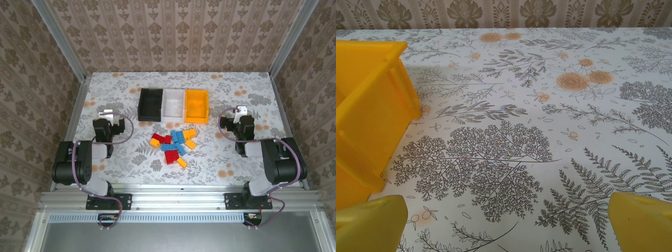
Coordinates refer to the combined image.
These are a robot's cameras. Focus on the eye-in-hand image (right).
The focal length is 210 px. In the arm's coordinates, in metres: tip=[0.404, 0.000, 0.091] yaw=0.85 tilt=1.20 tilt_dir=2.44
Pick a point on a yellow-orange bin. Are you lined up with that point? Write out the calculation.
Yellow-orange bin: at (368, 105)
Spot straight below the gripper: (511, 247)
Gap right in the picture ≈ -0.111 m
Gap up in the picture ≈ 0.087 m
Picture right, in the arm's axes = (cos(yaw), sin(yaw)) = (cos(0.85), sin(0.85)) = (0.660, 0.751)
Picture up, in the arm's axes = (-sin(yaw), cos(yaw)) = (-0.751, 0.660)
Move = gap right × picture right + gap up × picture up = -0.111 × (0.660, 0.751) + 0.087 × (-0.751, 0.660) = (-0.139, -0.026) m
Goal = tip + move = (0.404, 0.000) + (-0.139, -0.026) = (0.265, -0.026) m
Distance to move = √((-0.139)² + (-0.026)²) = 0.141 m
Lined up (within 0.02 m)? 0.141 ≥ 0.02, so no
